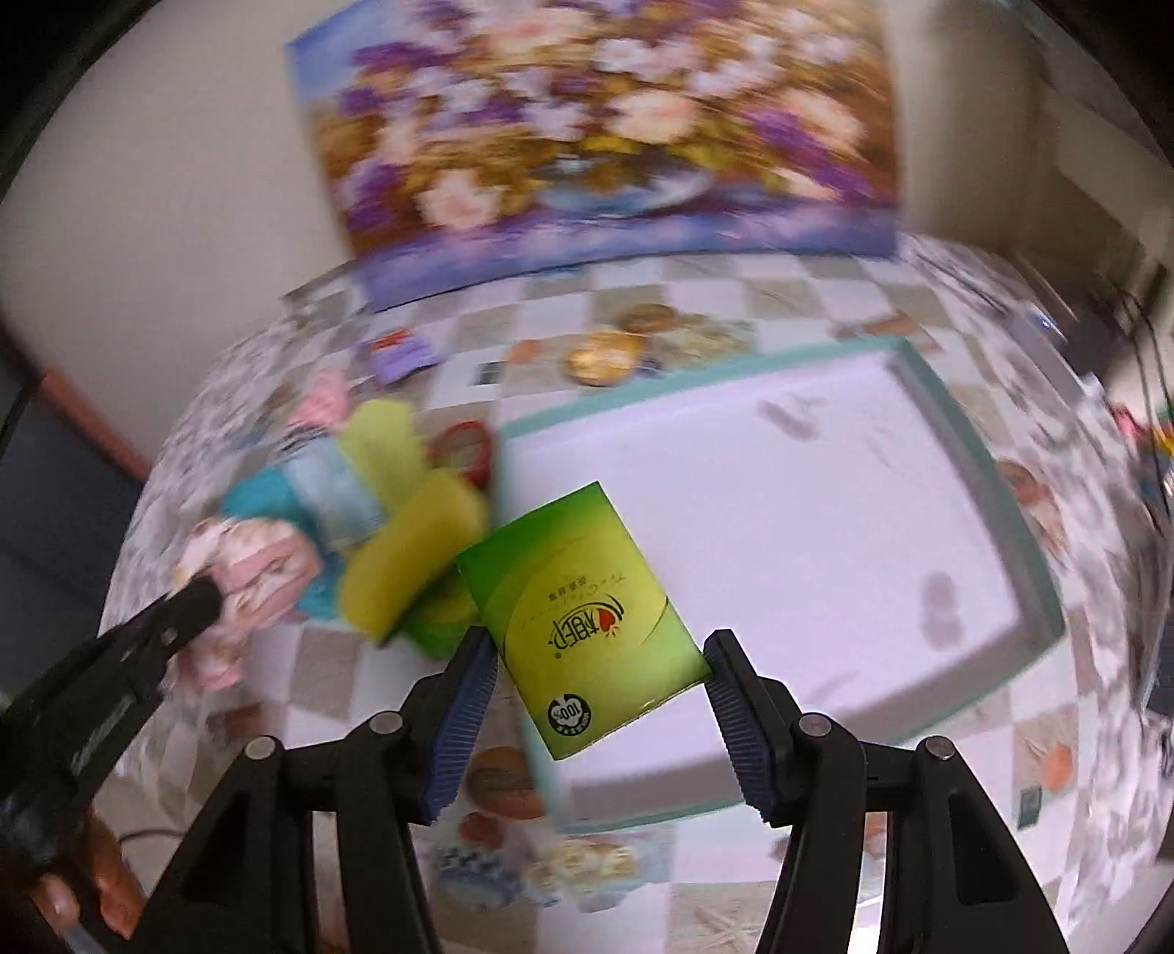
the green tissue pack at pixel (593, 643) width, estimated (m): 0.043
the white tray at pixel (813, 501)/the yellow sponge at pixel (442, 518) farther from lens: white tray
